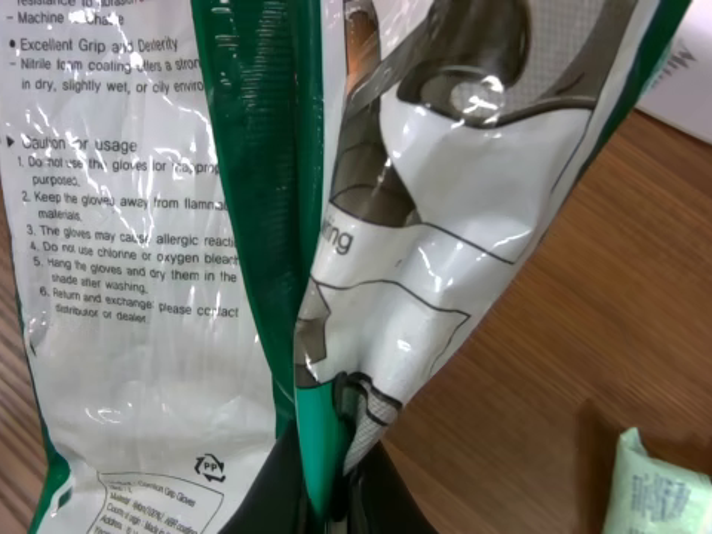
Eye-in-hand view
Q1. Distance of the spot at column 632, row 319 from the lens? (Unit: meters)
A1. 0.289 m from the camera.

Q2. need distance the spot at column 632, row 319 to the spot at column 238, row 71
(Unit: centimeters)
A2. They're about 27.1 cm apart.

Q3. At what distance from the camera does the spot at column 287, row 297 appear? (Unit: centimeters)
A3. 12.8 cm or so.

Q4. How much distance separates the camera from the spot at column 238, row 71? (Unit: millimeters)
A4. It's about 111 mm away.

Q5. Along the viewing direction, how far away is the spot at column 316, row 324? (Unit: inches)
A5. I'd estimate 2.6 in.

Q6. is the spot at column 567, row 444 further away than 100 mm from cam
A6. Yes

